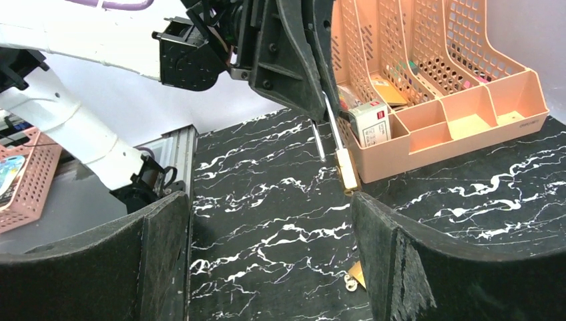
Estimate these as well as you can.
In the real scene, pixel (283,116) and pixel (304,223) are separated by 33 centimeters, point to point.
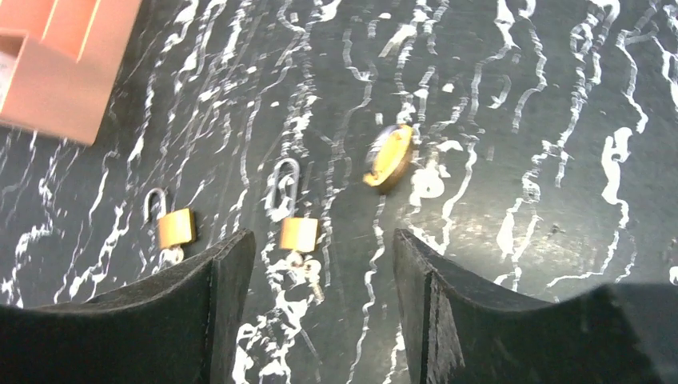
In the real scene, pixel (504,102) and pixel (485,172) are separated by 6 centimeters, point to point.
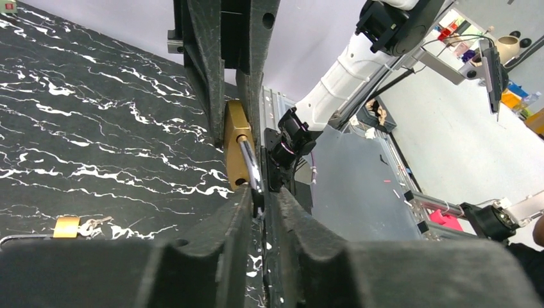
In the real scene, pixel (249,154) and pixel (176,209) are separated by 37 centimeters, point to point.
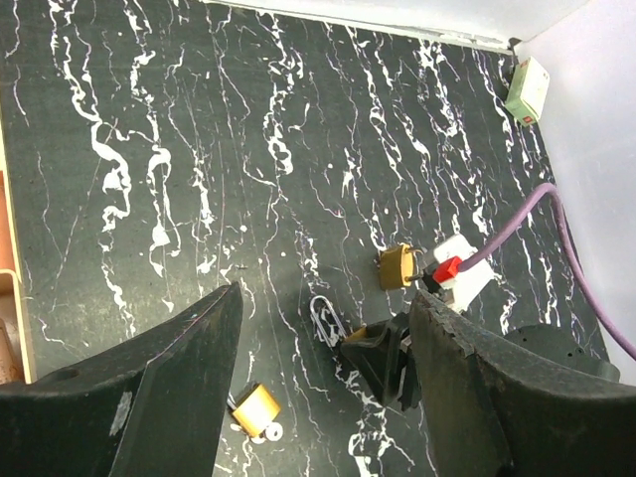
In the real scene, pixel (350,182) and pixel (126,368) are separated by 45 centimeters, point to point.
